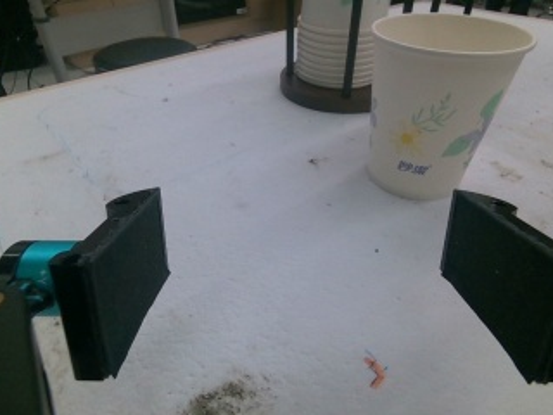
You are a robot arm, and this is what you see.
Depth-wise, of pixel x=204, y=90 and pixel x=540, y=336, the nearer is pixel x=540, y=336.
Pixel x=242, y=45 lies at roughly 0.443 m from the camera.
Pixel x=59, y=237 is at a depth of 0.186 m.
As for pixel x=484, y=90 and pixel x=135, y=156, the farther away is pixel x=135, y=156.
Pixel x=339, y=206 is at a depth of 0.203 m.
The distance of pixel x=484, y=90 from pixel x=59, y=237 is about 0.211 m.
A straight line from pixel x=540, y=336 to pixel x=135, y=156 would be 0.232 m long.
